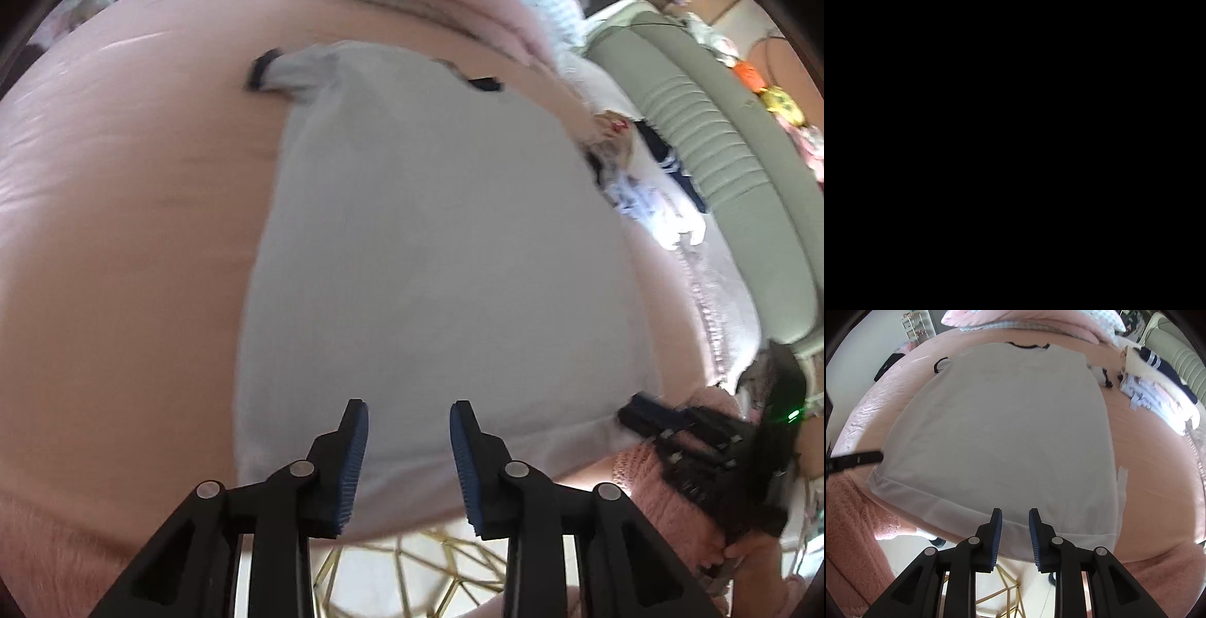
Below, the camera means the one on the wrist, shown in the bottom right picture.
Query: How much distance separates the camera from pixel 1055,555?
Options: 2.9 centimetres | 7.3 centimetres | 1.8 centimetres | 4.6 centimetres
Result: 7.3 centimetres
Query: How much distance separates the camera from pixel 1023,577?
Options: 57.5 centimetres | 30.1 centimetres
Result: 57.5 centimetres
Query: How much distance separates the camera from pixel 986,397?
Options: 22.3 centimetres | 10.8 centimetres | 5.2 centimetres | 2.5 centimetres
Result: 22.3 centimetres
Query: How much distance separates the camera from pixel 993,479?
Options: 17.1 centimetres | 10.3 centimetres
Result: 17.1 centimetres
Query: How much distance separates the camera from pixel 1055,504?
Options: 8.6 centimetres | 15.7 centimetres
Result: 15.7 centimetres
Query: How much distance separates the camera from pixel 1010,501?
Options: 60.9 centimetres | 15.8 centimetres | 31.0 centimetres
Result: 15.8 centimetres
